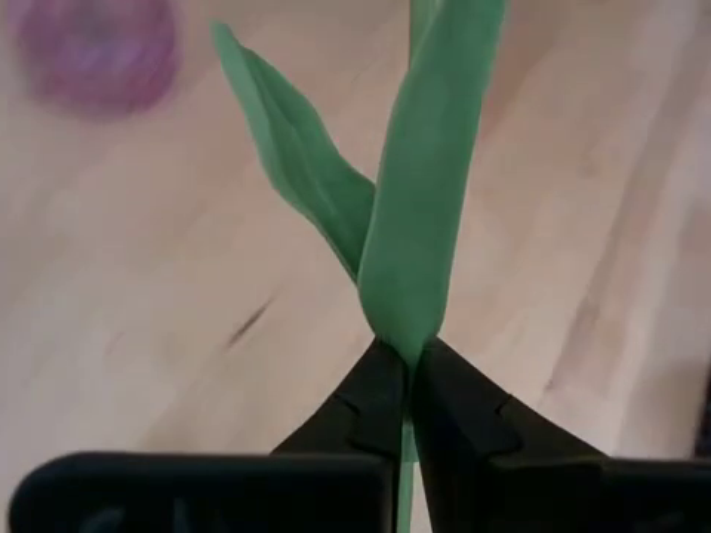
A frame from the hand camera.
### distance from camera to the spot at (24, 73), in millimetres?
About 221 mm from the camera.

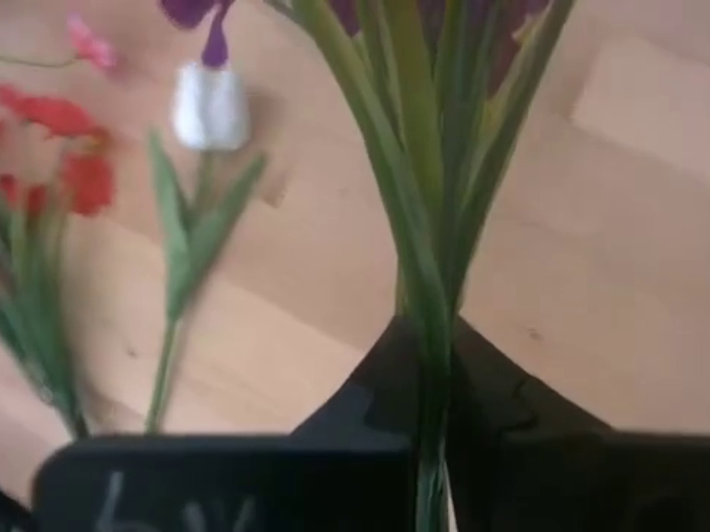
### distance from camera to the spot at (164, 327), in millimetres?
About 271 mm from the camera.

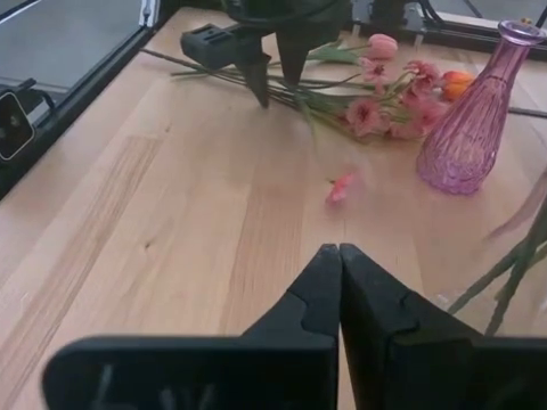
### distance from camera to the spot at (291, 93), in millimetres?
About 433 mm from the camera.

